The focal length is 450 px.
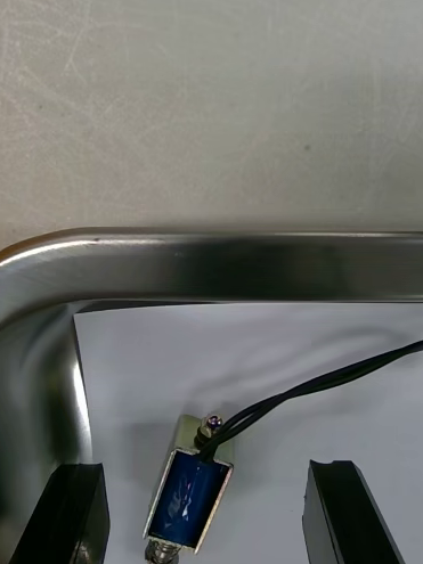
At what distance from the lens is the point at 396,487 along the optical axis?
0.416ft

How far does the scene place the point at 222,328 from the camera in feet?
0.357

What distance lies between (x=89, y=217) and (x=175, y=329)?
3.3 cm

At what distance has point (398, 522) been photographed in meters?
0.131

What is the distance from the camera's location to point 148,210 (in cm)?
10.2

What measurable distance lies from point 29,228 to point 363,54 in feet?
0.273

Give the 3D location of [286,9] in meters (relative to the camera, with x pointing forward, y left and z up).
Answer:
(0.090, -0.016, 0.057)

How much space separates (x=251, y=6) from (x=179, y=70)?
0.019 metres

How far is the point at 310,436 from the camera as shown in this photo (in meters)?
0.120

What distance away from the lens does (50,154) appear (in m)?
0.097

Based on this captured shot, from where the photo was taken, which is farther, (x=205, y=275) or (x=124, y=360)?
(x=124, y=360)

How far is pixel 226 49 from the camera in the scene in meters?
0.092

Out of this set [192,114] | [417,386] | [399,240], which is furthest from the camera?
[417,386]

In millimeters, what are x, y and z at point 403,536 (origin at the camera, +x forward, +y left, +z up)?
(133, -56, -74)

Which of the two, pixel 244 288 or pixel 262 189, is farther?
pixel 262 189

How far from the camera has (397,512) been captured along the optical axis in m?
0.130

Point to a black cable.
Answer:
[335, 378]

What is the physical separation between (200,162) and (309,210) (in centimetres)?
2.7
